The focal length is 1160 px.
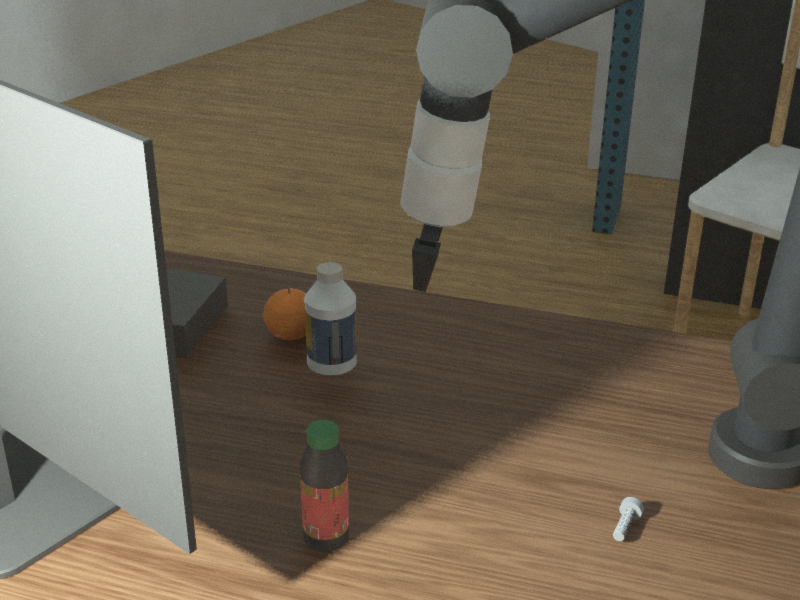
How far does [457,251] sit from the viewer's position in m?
3.220

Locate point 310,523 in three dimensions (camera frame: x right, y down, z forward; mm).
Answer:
(-87, 218, 1129)

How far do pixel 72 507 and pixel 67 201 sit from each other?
414mm

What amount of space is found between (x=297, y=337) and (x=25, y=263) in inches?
20.44

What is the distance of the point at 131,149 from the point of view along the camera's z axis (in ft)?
2.650

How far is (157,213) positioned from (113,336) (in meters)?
0.145

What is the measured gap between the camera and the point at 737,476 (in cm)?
123.1

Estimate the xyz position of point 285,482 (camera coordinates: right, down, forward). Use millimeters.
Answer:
(-122, 194, 1232)

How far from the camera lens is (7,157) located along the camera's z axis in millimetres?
924

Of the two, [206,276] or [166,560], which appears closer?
[166,560]

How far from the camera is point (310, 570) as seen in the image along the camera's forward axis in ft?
3.671

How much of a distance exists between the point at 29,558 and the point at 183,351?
1.238 feet

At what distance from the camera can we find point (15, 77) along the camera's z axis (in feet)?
13.090

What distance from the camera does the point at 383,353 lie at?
1447mm

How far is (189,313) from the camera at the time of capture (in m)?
1.439

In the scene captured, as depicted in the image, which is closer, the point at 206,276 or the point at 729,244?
the point at 206,276

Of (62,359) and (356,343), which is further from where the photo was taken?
(356,343)

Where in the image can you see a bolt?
(629,514)
